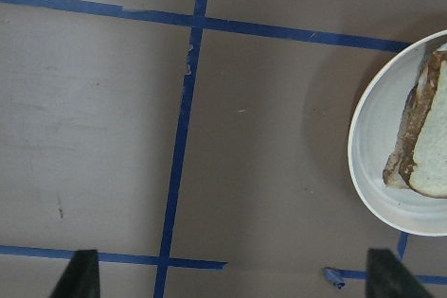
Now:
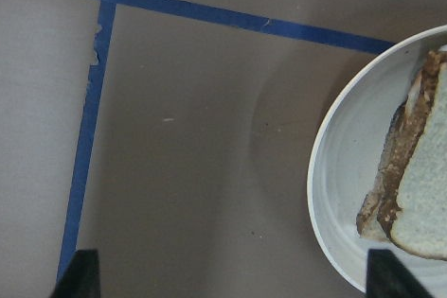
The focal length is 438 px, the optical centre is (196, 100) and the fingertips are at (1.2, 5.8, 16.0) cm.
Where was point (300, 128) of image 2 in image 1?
[339, 110]
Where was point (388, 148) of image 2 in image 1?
[405, 120]
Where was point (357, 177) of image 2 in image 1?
[382, 143]
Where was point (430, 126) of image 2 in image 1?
[435, 104]
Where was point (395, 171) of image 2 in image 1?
[411, 137]
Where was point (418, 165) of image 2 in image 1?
[427, 132]
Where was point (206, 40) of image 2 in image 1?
[269, 50]
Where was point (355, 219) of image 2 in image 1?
[382, 174]
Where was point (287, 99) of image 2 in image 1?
[329, 90]
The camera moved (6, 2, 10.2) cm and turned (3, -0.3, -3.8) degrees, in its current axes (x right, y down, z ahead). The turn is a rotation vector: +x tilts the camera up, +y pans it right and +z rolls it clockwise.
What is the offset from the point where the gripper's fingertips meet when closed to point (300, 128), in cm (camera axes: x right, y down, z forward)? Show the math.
Same point in image 1: (339, 110)
Lens distortion: small
Without the rotation = (339, 110) rotated by (-3, 0.3, 3.8) degrees = (340, 143)
Shift in x = 340 - 300 = 40 px
Pixels from centre = 340 - 196 = 144 px
Depth = (focal length * move right - pixels from centre * move ahead) / shift = (438 * 6 - 144 * 10.2) / 40 = (2628 - 1468.8) / 40 = 1159.2 / 40 = 29.0 cm
Right of the camera = (x - centre x) * depth / focal length = (300 - 196) * 29.0 / 438 = 6.9 cm
Down from the camera = (y - centre y) * depth / focal length = (128 - 100) * 29.0 / 438 = 1.9 cm
From the fingertips = (right, down, depth) - fingertips = (6.9, 1.9, 29.0) - (1.2, 5.8, 16.0) = (5.7, -3.9, 13.0) cm
Between the fingers? no
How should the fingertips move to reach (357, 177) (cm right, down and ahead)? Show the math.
Same point in image 1: (382, 143)
Lens distortion: small
Without the rotation = (382, 143) rotated by (-3, 0.3, 3.8) degrees = (382, 179)
Shift in x = 382 - 357 = 25 px
Pixels from centre = 382 - 196 = 186 px
Depth = (focal length * move right - pixels from centre * move ahead) / shift = (438 * 6 - 186 * 10.2) / 25 = (2628 - 1897.2) / 25 = 730.8 / 25 = 29.2 cm
Right of the camera = (x - centre x) * depth / focal length = (357 - 196) * 29.2 / 438 = 10.7 cm
Down from the camera = (y - centre y) * depth / focal length = (177 - 100) * 29.2 / 438 = 5.1 cm
From the fingertips = (right, down, depth) - fingertips = (10.7, 5.1, 29.2) - (1.2, 5.8, 16.0) = (9.5, -0.7, 13.2) cm
Between the fingers? no
